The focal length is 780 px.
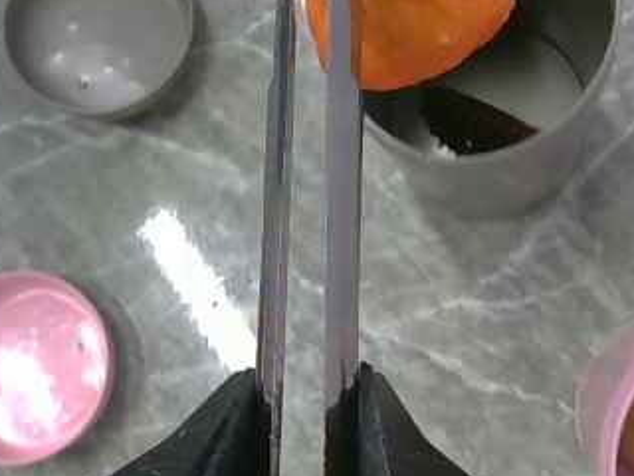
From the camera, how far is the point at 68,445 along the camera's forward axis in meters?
0.444

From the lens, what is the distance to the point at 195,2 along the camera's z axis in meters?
0.482

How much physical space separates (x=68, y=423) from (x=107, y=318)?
66 mm

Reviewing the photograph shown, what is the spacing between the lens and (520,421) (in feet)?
1.332

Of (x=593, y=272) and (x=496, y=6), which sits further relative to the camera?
(x=593, y=272)

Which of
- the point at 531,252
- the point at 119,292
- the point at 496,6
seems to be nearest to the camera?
the point at 496,6

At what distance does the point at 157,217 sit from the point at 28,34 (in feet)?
0.439

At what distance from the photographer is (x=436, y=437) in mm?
417

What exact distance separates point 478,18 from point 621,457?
237 mm

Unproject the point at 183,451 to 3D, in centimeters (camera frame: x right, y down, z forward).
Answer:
(-1.7, 2.8, 10.0)

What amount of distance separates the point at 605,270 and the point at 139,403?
0.905 ft

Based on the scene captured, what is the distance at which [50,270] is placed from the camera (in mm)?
488

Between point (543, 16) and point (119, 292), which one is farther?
point (119, 292)

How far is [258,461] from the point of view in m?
0.097

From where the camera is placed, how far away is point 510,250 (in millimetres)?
418

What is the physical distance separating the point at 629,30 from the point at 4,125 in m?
0.379

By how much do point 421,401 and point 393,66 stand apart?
0.825 ft

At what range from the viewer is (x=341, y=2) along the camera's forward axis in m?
0.169

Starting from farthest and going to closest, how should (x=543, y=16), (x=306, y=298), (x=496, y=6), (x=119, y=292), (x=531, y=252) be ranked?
(x=119, y=292) → (x=306, y=298) → (x=531, y=252) → (x=543, y=16) → (x=496, y=6)

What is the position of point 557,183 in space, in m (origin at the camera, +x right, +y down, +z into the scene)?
(0.126, -0.028, 0.406)

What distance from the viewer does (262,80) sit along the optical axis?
18.34 inches

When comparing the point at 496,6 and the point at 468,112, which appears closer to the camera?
the point at 496,6

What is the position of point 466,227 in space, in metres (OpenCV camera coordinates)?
(0.082, -0.006, 0.425)
